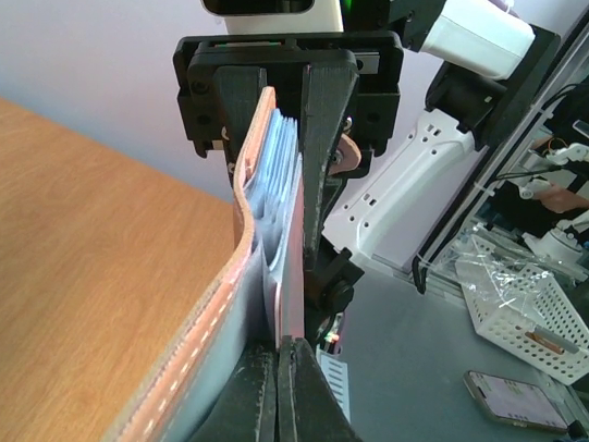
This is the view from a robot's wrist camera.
From the lens, point (87, 314) is about 45.1 cm away.
The actual distance between point (340, 54) and point (90, 183) is close to 57.9 cm.
The camera depth at point (562, 127) is 69.2 cm.
